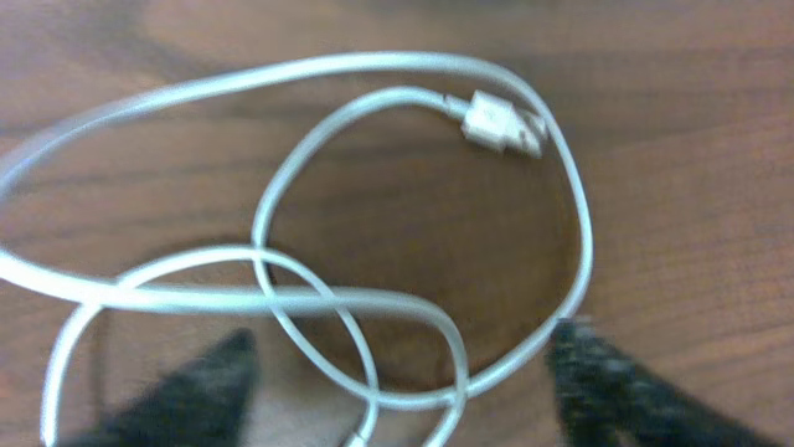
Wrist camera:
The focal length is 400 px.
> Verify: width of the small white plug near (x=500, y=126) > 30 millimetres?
No
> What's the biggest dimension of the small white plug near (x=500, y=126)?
28 millimetres
